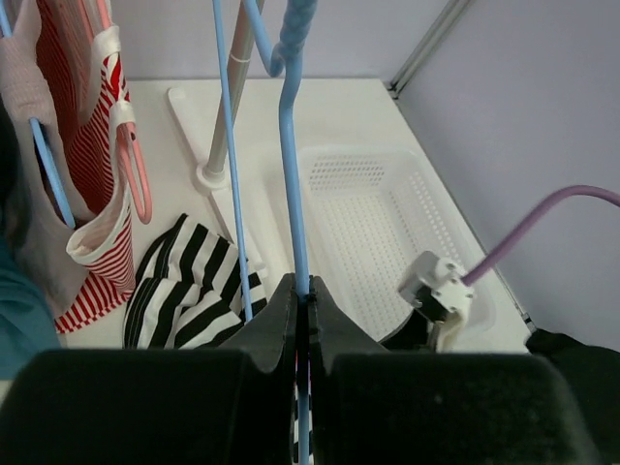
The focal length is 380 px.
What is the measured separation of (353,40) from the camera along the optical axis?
0.791 meters

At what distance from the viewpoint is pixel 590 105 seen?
0.652 m

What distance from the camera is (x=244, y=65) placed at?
16.22 inches

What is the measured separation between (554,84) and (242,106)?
0.585 meters

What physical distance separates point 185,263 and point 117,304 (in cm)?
10.8

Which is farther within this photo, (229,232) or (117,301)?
(229,232)

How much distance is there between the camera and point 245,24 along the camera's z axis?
0.371m

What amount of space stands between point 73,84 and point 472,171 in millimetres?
797

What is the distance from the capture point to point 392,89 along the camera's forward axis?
0.990 meters

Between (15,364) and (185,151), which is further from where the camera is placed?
(185,151)

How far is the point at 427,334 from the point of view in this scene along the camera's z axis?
331 millimetres

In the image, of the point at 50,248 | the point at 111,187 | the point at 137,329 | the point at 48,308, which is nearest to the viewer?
the point at 111,187

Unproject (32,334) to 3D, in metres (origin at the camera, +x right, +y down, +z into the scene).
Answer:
(-0.301, 0.107, 0.403)

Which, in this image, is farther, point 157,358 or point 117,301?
point 117,301

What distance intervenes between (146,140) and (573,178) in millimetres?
764

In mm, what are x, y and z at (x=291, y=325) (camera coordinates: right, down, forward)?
(-5, 22, 93)

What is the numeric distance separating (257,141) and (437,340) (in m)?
0.527

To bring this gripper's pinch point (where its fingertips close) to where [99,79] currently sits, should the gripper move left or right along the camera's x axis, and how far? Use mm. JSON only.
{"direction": "left", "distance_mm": 124}

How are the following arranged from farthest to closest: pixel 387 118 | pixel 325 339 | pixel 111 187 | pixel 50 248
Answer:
pixel 387 118 > pixel 50 248 > pixel 111 187 > pixel 325 339

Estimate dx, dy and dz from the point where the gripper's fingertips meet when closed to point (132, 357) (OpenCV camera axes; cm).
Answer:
(-1.4, -0.8, -11.5)

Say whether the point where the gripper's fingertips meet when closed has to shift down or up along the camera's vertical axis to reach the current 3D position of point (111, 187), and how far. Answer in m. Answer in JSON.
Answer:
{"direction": "up", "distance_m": 0.060}

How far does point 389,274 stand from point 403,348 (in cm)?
32.4

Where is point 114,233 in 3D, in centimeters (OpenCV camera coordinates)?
(-16.2, -0.2, 31.0)

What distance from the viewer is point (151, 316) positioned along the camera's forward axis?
0.493 metres

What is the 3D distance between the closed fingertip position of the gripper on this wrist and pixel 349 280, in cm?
49.1

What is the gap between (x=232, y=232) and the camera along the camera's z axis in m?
0.576

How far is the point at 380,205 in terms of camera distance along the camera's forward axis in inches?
29.01
